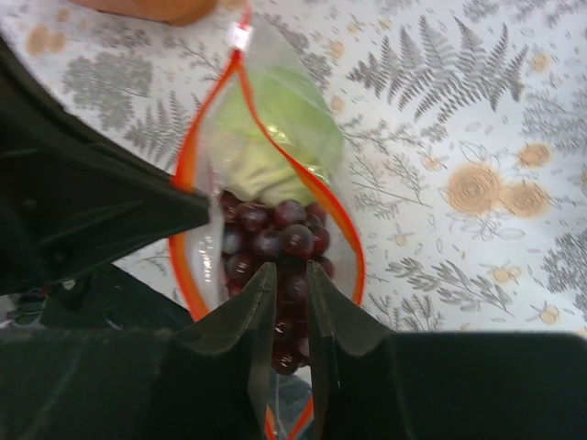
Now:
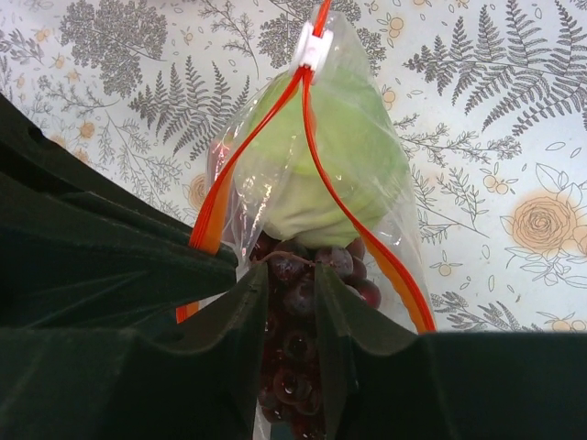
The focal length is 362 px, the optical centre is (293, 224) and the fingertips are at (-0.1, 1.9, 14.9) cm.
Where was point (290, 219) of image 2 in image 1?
[251, 179]
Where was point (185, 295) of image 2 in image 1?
[171, 226]
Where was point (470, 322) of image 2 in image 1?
[426, 282]
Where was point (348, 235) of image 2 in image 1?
[300, 191]
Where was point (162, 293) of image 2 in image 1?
[153, 223]
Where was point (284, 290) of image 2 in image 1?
[251, 235]
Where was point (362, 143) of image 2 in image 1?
[301, 115]
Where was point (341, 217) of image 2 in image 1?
[290, 174]
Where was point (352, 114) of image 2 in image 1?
[289, 92]
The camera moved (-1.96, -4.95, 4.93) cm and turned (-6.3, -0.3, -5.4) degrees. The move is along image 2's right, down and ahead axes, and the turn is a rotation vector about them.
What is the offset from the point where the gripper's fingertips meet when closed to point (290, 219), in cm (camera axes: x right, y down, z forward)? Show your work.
Match in image 1: (251, 179)
Lens distortion: small
Without the rotation = (251, 179) rotated by (6.3, 0.3, 5.4) degrees = (258, 134)
Shift in y = 134 - 219 = -85 px
Pixels from centre = 134 - 224 = -90 px
Depth = (focal length * move down - pixels from centre * move ahead) / shift = (362 * (-4.95) - (-90) * 4.93) / (-85) = (-1791.9 - (-443.7)) / (-85) = -1348.2 / (-85) = 15.9 cm
Right of the camera = (x - centre x) * depth / focal length = (290 - 293) * 15.9 / 362 = -0.1 cm
Down from the camera = (y - centre y) * depth / focal length = (219 - 224) * 15.9 / 362 = -0.2 cm
Offset = (right, down, depth) - fingertips = (-0.1, -0.2, 15.9) - (-0.1, 1.9, 14.9) = (0.0, -2.1, 1.0) cm
Between the fingers? no
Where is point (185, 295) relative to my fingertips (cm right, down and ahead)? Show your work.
Match in image 1: (171, 226)
Lens distortion: small
Without the rotation = (171, 226) rotated by (6.3, 0.3, 5.4) degrees = (174, 175)
Shift in y = 175 - 295 = -120 px
Pixels from centre = 175 - 224 = -49 px
Depth = (focal length * move down - pixels from centre * move ahead) / shift = (362 * (-4.95) - (-49) * 4.93) / (-120) = (-1791.9 - (-241.57)) / (-120) = -1550.33 / (-120) = 12.9 cm
Right of the camera = (x - centre x) * depth / focal length = (185 - 293) * 12.9 / 362 = -3.8 cm
Down from the camera = (y - centre y) * depth / focal length = (295 - 224) * 12.9 / 362 = 2.5 cm
Offset = (right, down, depth) - fingertips = (-3.8, 2.5, 12.9) - (-0.1, 1.9, 14.9) = (-3.7, 0.6, -2.0) cm
Between the fingers? maybe
